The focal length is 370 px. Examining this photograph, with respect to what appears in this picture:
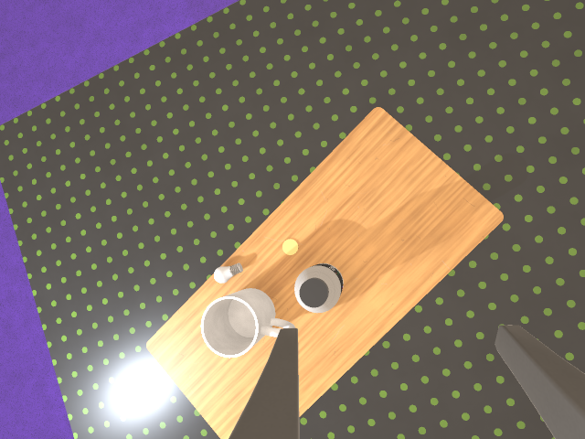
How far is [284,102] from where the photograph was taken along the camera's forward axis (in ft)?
1.724

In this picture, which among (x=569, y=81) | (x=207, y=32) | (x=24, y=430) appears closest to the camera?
(x=569, y=81)

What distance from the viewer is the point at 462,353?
18.06 inches

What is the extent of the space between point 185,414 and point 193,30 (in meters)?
0.565

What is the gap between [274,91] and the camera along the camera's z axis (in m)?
0.530

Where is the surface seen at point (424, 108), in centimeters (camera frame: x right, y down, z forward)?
(17.7, -14.8, 49.0)

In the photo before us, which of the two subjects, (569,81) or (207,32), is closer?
(569,81)

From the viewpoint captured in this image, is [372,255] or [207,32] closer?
[372,255]

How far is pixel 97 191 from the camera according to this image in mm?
568

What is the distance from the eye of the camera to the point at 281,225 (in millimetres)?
512

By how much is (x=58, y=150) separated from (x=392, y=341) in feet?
1.906

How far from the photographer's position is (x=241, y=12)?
548 mm

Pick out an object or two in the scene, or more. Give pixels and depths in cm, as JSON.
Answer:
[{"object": "mug", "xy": [238, 322], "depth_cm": 50.8}, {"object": "bulb", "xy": [227, 273], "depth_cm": 50.0}, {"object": "coin", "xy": [290, 247], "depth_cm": 50.5}, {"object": "bottle", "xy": [319, 287], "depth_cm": 38.1}]

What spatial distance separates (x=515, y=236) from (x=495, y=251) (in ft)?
0.099

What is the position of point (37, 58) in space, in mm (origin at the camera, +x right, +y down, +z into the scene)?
(-1123, -709, 1612)

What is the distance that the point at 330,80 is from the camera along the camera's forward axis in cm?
51.6

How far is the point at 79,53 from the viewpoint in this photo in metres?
1.575

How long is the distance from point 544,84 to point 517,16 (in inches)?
3.87
